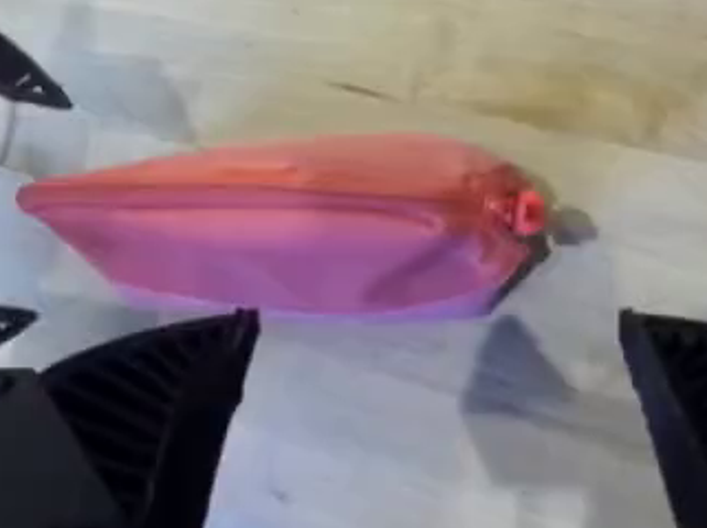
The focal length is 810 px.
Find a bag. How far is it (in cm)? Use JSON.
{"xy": [335, 225], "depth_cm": 32.3}
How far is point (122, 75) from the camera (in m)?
0.460
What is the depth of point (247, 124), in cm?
43.3
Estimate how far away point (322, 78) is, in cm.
42.3
